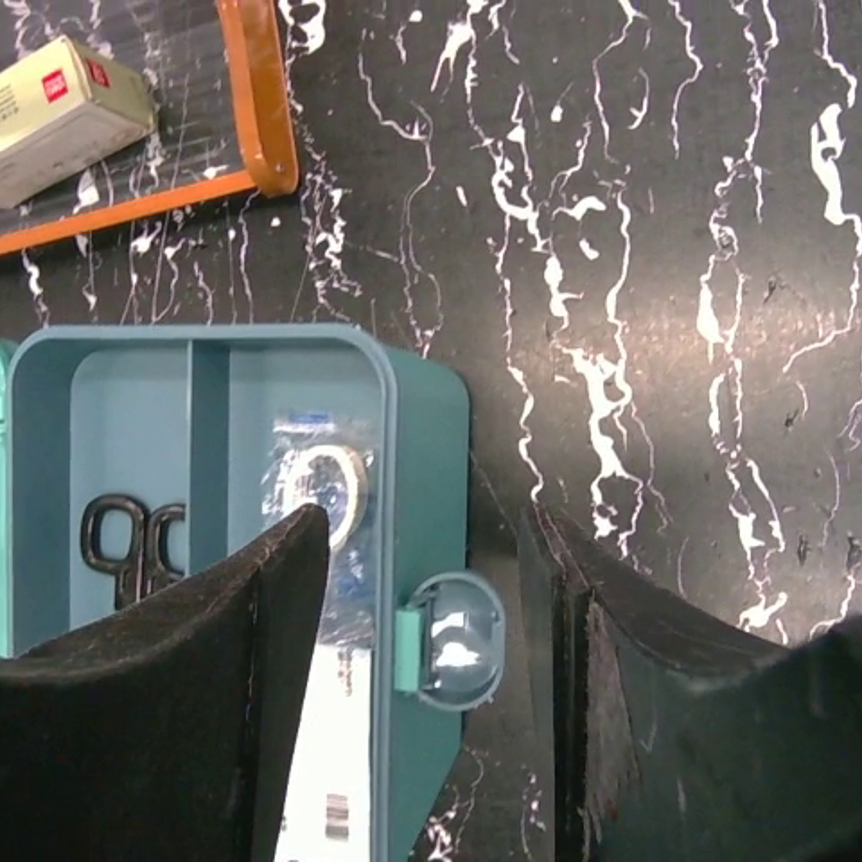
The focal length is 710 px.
Reading this photo right to left, which comes first, the round grey latch or the tape roll? Format: JSON
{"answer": "the round grey latch"}
If a scanner read the photo column by column starting from the left, which would it reach first: the tape roll or the round grey latch? Format: JSON
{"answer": "the tape roll"}
